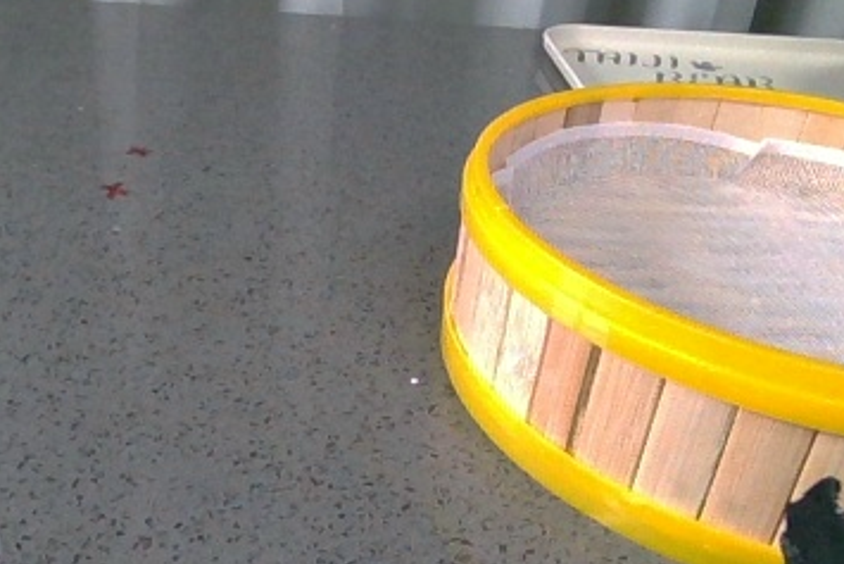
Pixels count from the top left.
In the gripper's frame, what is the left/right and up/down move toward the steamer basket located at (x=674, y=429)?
8.6 cm right, 7.1 cm down

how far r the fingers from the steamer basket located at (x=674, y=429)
about 16.1 cm

